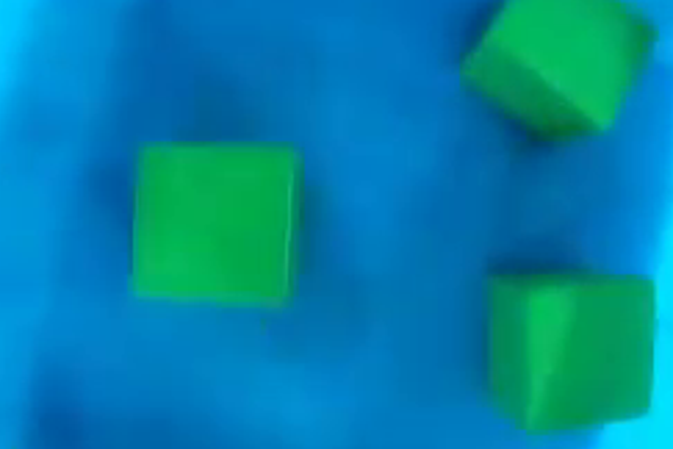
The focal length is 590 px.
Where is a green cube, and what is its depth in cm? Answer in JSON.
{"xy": [214, 220], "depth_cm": 10.4}
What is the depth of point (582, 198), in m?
0.125
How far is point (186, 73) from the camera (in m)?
0.131
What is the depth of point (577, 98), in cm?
9.5
